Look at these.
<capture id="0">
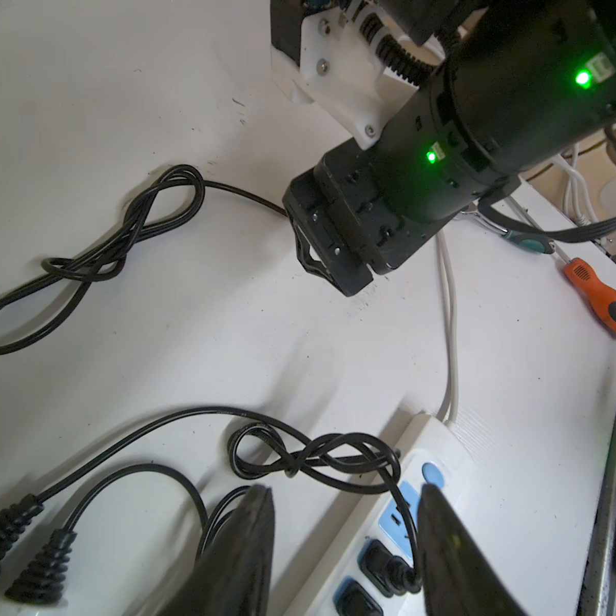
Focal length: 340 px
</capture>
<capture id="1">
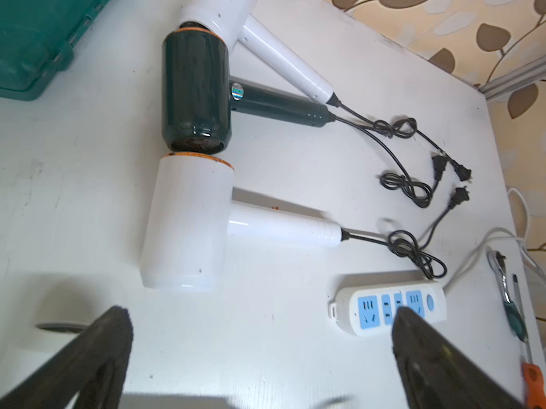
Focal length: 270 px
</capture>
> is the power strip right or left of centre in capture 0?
right
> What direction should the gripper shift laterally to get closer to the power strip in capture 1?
right
